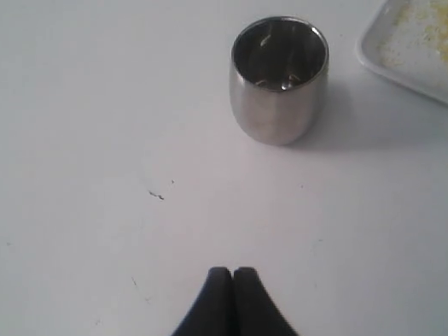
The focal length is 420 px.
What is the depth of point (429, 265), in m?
0.298
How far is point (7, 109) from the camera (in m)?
0.391
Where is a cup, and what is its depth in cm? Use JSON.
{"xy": [281, 53], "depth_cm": 33.2}
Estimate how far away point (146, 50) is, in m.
0.417
